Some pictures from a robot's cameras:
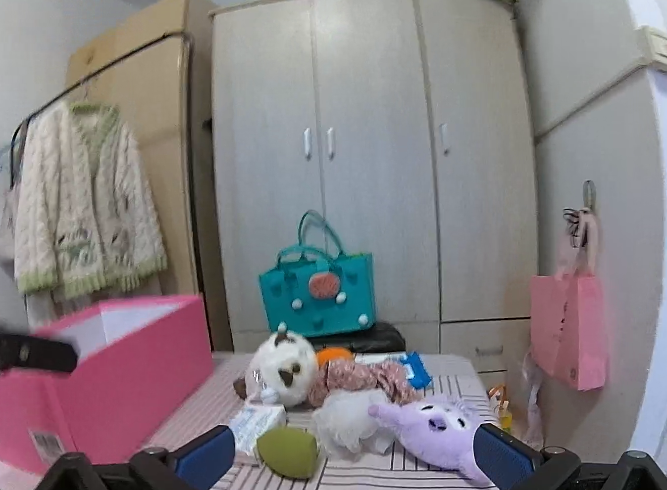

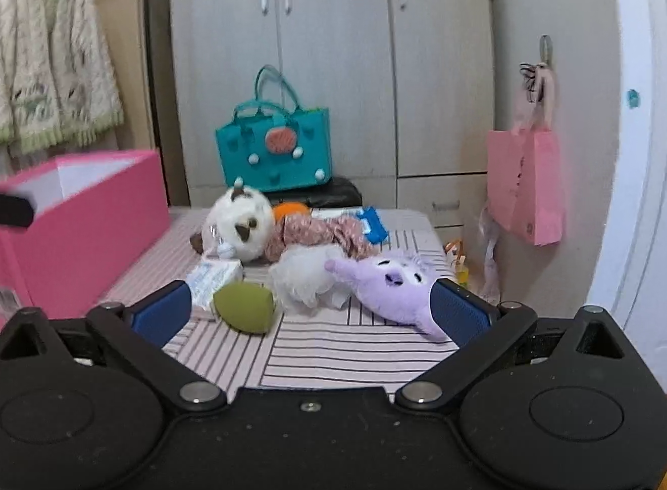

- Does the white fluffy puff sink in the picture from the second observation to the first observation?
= yes
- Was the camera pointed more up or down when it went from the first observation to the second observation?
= down
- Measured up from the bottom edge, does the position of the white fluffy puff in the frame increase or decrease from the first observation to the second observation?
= increase
